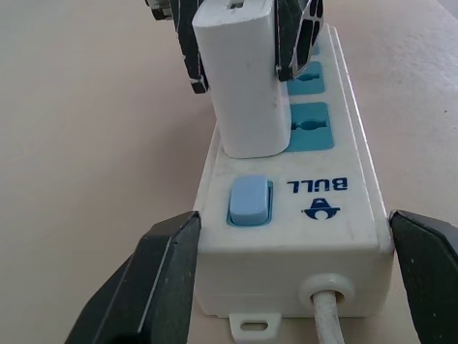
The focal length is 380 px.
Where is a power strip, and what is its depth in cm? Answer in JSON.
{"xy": [321, 237], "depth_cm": 10.4}
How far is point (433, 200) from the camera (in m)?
0.154
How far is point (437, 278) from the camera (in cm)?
7.8
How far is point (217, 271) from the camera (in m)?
0.110
